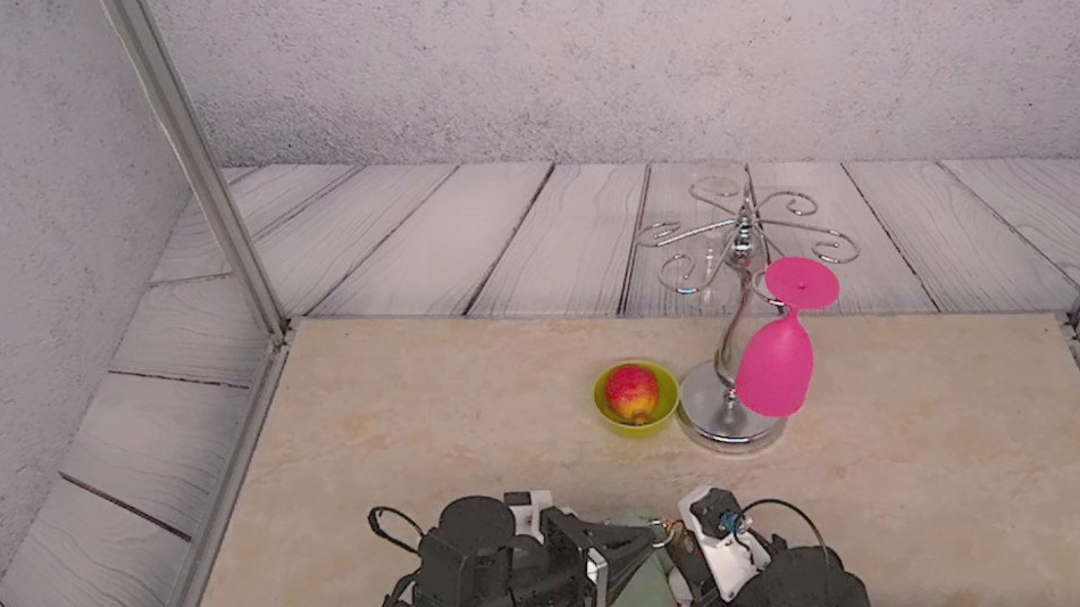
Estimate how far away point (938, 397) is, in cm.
115.1
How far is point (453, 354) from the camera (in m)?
1.204
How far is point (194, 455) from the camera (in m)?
1.078
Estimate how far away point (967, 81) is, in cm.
99.9
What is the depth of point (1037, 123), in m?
1.040
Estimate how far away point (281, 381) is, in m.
1.175
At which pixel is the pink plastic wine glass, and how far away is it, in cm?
(777, 360), 91.1 cm
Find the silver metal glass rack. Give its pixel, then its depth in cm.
(742, 223), 90.6 cm
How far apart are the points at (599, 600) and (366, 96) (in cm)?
66.0
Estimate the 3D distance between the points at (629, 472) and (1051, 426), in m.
0.551
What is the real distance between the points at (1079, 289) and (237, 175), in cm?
116.5
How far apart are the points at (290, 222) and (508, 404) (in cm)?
38.1
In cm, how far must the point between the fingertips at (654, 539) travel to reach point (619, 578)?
6.0
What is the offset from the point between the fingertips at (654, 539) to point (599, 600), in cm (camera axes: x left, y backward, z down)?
4.8, 6.1, 4.0
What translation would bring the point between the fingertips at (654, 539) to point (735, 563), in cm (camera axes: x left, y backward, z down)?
-6.4, 7.9, 0.5
